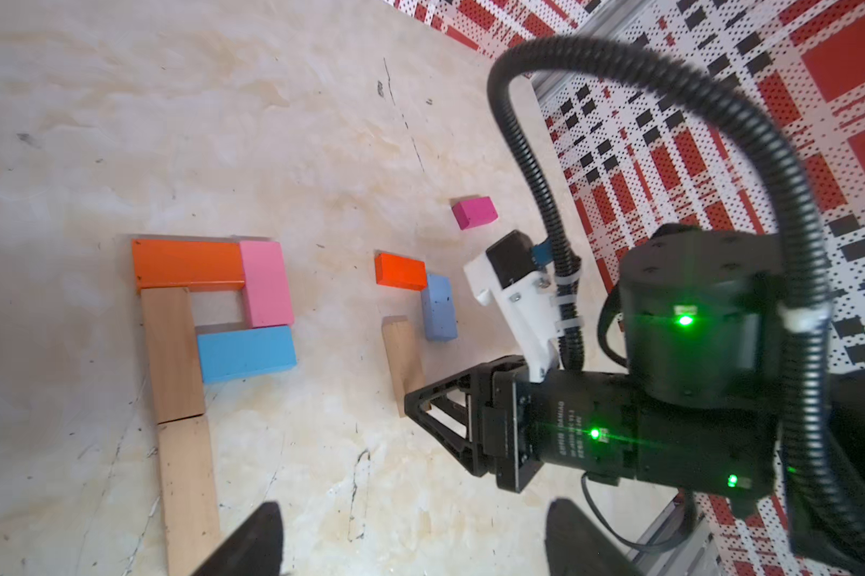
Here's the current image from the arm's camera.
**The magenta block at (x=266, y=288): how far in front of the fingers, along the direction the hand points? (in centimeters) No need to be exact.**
Roughly 17 centimeters.

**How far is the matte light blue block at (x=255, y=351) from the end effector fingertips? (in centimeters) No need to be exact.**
Roughly 18 centimeters.

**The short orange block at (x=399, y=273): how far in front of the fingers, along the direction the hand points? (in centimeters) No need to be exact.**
Roughly 25 centimeters.

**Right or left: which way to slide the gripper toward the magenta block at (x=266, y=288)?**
Left.

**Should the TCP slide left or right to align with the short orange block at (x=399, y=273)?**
Left.

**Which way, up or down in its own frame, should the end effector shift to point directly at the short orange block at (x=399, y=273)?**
Down.

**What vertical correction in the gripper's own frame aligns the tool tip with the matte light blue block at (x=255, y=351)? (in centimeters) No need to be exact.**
4 centimeters down.

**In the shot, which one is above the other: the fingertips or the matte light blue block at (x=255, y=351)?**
The matte light blue block at (x=255, y=351).

